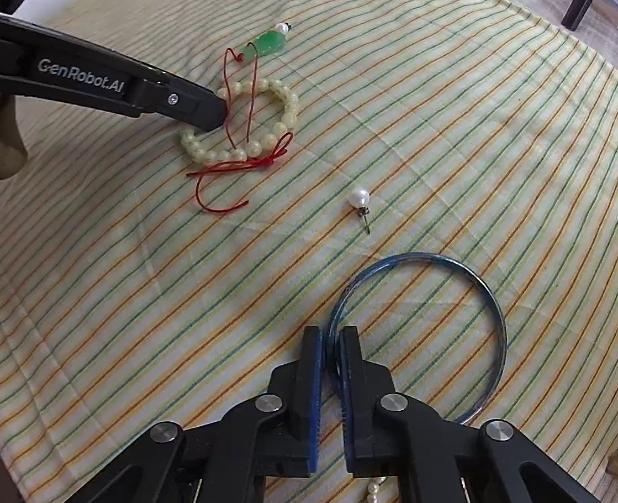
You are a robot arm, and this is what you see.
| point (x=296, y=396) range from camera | 81 millimetres |
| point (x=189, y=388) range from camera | 117 millimetres |
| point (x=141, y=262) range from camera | 137 millimetres |
